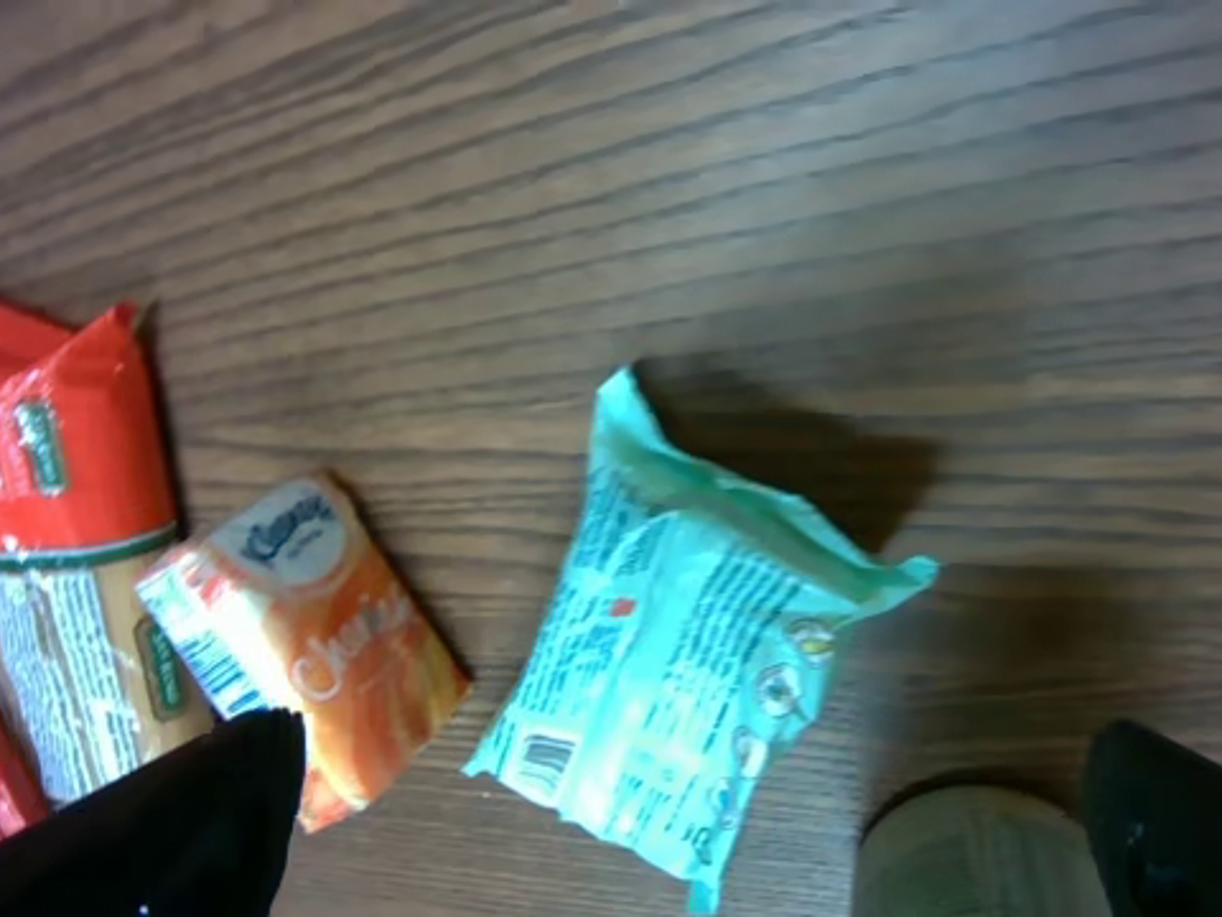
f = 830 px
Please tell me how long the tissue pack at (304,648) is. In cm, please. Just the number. 7.2
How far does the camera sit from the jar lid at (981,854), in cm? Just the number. 18.0
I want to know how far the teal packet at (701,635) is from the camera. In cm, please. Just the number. 19.0
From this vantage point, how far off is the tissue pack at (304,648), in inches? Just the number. 7.5
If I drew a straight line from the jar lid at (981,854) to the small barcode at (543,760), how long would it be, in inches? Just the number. 4.2
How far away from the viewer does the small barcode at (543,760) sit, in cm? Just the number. 21.1
